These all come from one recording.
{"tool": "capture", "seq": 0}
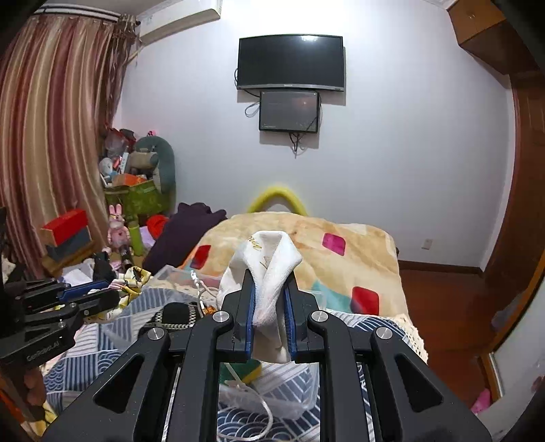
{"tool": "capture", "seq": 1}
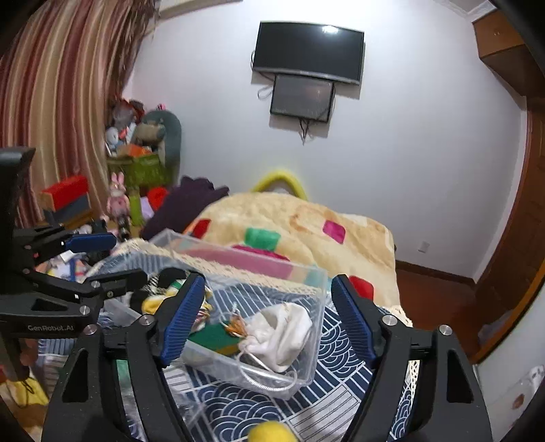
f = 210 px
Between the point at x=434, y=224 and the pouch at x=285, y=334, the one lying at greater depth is the point at x=434, y=224.
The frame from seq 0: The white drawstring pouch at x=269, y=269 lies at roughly 112 millimeters from the camera.
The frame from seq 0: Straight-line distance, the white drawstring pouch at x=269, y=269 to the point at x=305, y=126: 1321 millimeters.
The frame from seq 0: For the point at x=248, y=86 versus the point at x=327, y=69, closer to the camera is the point at x=327, y=69.
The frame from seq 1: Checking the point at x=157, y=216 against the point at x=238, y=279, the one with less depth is the point at x=238, y=279.
